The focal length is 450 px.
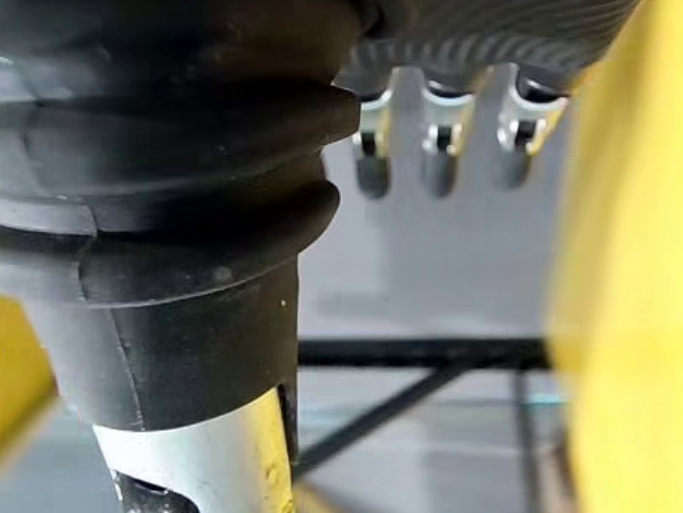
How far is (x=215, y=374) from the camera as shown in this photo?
0.078 metres

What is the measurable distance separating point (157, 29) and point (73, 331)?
0.046 metres

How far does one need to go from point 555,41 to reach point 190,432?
4.07 inches

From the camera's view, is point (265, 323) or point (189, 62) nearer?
point (189, 62)

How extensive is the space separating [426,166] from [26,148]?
0.158m

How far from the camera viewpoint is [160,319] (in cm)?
6.9

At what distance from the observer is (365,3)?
6.1 cm

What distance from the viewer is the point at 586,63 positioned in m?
0.099

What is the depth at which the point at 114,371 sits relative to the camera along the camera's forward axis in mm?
73

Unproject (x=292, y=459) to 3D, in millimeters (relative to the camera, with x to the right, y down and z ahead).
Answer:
(-11, 46, 105)

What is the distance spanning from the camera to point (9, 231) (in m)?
0.064

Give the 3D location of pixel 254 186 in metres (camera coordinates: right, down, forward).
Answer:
(-0.012, -0.010, 0.065)

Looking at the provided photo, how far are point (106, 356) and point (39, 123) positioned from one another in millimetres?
36

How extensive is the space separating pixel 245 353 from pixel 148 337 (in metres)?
0.016

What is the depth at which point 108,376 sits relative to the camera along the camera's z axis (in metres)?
0.073

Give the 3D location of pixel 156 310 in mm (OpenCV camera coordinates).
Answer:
(-27, 8, 68)

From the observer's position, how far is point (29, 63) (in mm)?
49

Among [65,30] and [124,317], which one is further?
[124,317]

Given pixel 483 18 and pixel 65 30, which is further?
pixel 483 18

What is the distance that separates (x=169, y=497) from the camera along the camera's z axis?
0.087 m
